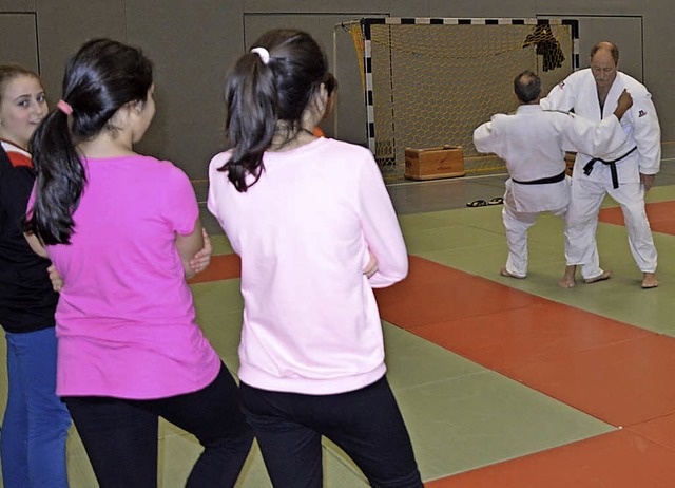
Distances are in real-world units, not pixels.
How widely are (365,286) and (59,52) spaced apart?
10.6 m

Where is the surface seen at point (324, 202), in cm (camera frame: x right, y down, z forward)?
(-3, -9, 183)

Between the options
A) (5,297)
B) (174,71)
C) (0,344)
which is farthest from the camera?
(174,71)

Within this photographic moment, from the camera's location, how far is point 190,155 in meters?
12.4

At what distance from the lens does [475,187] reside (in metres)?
11.5

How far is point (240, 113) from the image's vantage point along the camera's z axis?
72.8 inches

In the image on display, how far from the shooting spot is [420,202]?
10367 mm

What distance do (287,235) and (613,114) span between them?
451 cm

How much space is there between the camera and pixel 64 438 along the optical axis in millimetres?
2668

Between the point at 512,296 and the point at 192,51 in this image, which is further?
the point at 192,51

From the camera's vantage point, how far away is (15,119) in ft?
8.97

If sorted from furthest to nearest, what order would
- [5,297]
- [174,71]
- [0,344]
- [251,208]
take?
[174,71]
[0,344]
[5,297]
[251,208]

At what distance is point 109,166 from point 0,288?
0.89m

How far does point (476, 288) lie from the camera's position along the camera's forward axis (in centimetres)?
634

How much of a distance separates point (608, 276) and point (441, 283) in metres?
1.28

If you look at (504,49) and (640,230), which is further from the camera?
(504,49)

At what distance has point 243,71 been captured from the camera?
1.85m

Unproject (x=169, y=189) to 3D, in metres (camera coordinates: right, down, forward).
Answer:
(-0.40, -0.13, 1.96)

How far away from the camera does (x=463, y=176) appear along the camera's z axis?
1258cm

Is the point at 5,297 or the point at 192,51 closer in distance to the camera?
the point at 5,297

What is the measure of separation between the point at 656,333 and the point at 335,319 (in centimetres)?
372

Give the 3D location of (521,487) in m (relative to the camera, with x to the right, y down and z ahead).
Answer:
(0.71, 0.94, 3.22)

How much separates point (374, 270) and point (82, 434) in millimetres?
842
